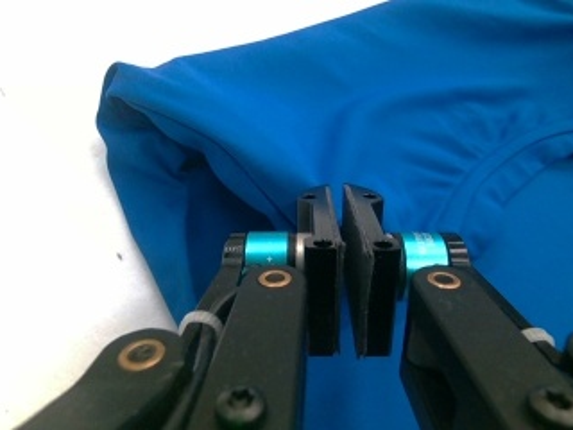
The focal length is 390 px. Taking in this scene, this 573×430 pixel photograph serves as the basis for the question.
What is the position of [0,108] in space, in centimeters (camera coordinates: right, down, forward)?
(-11.1, -4.2, 15.4)

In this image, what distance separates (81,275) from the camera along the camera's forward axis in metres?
0.127

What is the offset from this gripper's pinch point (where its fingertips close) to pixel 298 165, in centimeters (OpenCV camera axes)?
(-1.1, -2.3, 1.9)

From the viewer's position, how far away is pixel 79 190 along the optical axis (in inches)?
5.61

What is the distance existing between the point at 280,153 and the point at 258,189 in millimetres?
14

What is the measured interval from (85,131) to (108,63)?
0.138 ft

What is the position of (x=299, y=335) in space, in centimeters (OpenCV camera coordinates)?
(0.2, 1.9, 6.0)

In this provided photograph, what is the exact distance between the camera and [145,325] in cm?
12.3

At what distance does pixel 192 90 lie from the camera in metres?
0.130

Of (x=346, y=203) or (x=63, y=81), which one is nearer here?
(x=346, y=203)

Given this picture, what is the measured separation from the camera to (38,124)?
0.154m

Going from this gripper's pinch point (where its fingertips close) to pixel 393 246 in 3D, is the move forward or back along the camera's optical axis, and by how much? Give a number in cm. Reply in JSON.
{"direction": "back", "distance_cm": 3.1}

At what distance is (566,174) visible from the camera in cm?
20.7

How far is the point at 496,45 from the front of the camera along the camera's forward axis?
8.66 inches

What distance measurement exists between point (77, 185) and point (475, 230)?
160mm

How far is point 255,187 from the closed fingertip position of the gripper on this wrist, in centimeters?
3.3

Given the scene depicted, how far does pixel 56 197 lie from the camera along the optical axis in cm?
14.0

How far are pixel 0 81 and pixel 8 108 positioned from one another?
0.62 inches

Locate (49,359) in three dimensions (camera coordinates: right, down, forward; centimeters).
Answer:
(-6.8, 4.2, 11.3)

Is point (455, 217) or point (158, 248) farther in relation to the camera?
point (455, 217)

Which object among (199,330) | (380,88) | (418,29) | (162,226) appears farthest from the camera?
(418,29)

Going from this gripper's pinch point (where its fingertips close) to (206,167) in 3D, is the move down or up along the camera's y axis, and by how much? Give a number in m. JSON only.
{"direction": "up", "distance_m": 0.023}

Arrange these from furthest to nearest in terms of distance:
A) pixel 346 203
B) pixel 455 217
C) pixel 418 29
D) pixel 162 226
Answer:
pixel 418 29, pixel 455 217, pixel 162 226, pixel 346 203

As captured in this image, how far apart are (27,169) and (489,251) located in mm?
187

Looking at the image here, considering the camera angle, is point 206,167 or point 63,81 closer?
point 206,167

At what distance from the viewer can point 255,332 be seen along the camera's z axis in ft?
0.199

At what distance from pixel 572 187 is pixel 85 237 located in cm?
23.4
